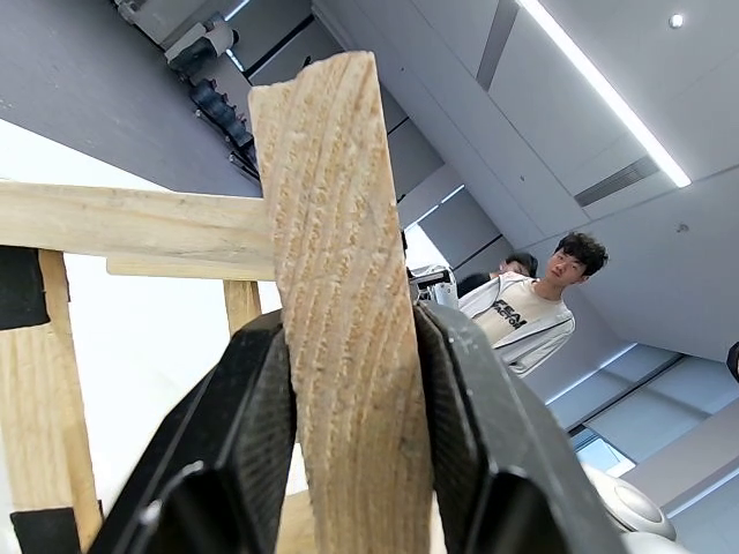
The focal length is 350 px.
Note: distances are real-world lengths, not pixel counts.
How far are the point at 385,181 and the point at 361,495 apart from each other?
7.0 centimetres

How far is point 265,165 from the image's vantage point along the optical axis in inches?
3.14

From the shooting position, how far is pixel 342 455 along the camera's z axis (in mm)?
72

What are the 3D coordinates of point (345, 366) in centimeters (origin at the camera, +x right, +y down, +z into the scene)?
(-0.5, 1.5, 7.2)

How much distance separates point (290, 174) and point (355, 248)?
22mm

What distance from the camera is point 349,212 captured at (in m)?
0.081

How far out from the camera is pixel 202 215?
131 millimetres

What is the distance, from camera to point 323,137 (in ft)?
0.256

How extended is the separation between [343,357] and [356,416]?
0.040 feet

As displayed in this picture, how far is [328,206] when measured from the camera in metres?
0.080

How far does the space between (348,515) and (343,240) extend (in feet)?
0.200

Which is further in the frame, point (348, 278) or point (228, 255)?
point (228, 255)

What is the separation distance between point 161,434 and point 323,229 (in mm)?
51

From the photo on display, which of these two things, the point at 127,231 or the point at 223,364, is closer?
the point at 223,364

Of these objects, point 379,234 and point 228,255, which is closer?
point 379,234

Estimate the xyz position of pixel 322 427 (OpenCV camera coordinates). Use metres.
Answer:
(-0.009, 0.027, 0.071)

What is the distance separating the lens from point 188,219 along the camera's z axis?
13.0 cm

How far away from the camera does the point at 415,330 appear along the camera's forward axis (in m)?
0.079

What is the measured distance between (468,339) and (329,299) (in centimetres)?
3.1

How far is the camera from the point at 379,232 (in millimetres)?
83

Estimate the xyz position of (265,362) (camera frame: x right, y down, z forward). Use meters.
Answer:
(-0.020, 0.013, 0.066)
